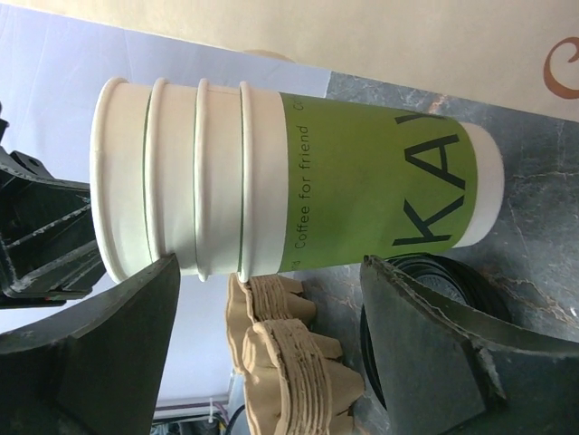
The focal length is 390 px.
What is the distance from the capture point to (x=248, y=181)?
12.8 cm

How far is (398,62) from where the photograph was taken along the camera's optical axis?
10.9 cm

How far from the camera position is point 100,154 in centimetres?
12.2

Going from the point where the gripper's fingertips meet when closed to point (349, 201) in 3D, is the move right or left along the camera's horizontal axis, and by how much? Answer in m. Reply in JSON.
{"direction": "right", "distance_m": 0.030}

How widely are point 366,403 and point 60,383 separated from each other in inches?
11.74

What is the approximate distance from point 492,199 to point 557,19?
2.97 inches

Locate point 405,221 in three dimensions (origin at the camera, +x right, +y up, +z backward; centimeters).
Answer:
(4.5, -0.2, -15.4)

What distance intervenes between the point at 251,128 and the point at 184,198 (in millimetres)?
32

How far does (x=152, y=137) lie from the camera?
12.3 cm

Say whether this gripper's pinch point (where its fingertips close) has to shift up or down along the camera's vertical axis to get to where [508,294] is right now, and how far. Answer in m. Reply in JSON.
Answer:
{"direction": "down", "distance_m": 0.021}

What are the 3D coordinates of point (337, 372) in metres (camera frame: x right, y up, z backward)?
(0.038, -0.124, -0.312)

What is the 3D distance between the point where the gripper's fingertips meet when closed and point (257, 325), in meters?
0.208

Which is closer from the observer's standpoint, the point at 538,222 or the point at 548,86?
the point at 548,86

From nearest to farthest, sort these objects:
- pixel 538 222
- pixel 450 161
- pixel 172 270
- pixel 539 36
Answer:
pixel 539 36
pixel 172 270
pixel 450 161
pixel 538 222

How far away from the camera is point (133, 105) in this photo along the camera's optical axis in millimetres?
129

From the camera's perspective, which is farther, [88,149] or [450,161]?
[88,149]

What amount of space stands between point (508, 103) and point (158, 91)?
115mm

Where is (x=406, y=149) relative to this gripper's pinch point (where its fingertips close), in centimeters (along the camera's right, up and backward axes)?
(5.3, 4.3, -0.2)

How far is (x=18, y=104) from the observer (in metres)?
0.417

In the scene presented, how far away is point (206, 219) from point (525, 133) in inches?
6.44

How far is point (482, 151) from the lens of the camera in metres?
0.165

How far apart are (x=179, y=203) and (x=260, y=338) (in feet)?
0.863

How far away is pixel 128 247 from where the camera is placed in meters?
0.133

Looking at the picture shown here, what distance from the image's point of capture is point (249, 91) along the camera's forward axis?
0.464ft

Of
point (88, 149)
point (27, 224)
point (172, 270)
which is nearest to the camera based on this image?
point (172, 270)

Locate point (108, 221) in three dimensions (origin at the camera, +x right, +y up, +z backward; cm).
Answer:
(-6.1, -0.1, -12.7)
